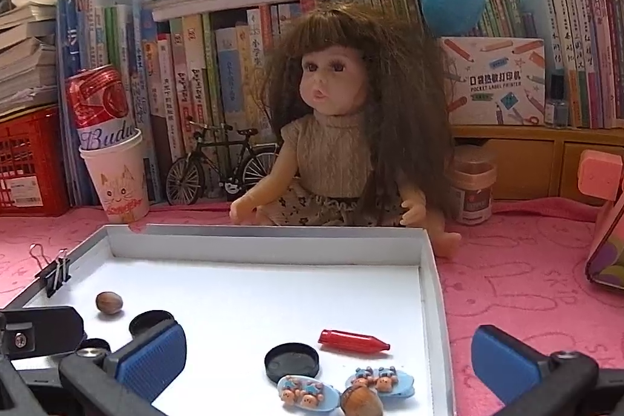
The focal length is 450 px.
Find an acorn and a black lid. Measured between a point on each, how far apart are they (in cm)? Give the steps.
Acorn: pixel (363, 404), depth: about 22.0 cm
Black lid: pixel (292, 361), depth: about 26.9 cm
Offset across the image: about 4.2 cm
Depth offset = 26.9 - 22.0 = 4.9 cm
Total distance = sqrt(offset across the image^2 + depth offset^2) = sqrt(4.2^2 + 4.9^2) = 6.5 cm
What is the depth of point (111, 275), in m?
0.377
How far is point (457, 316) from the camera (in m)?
0.312
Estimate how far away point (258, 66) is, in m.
0.518
